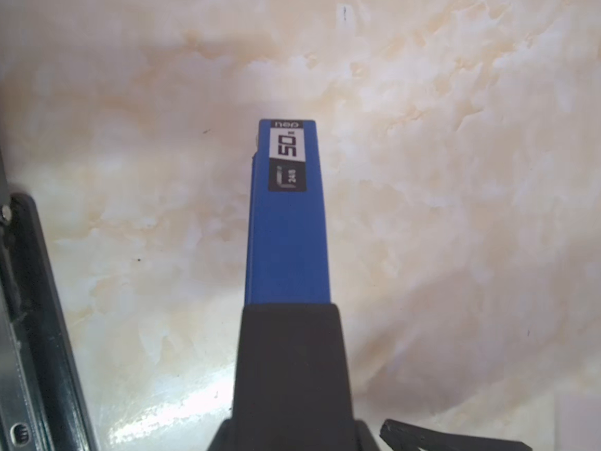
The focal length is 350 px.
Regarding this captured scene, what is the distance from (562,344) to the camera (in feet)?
1.020

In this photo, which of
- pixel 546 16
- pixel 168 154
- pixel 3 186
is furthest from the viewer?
pixel 546 16

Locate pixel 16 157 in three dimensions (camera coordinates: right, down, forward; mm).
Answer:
(-127, -28, 154)

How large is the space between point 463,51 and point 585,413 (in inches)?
7.84

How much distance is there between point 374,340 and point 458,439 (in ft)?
0.230

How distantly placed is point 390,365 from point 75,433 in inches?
7.59

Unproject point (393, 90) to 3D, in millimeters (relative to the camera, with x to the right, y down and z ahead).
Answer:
(56, -77, 218)

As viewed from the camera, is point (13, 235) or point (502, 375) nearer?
point (13, 235)

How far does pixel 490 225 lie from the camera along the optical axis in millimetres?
261

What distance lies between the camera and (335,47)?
201mm

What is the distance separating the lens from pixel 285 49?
0.628 ft

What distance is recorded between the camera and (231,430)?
0.208 ft

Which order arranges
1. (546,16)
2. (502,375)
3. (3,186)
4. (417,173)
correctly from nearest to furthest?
(3,186), (417,173), (546,16), (502,375)

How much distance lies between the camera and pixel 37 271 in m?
0.156

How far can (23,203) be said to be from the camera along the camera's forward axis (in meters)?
0.152

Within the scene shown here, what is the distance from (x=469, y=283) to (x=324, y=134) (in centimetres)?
15.5

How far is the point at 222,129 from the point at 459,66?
0.525ft

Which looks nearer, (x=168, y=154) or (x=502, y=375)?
(x=168, y=154)

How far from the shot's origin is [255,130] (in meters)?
0.191

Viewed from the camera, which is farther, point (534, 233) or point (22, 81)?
point (534, 233)

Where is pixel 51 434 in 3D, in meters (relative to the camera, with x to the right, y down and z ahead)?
(-0.122, 0.096, 0.164)

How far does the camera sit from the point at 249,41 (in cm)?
18.4

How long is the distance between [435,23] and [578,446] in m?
0.215
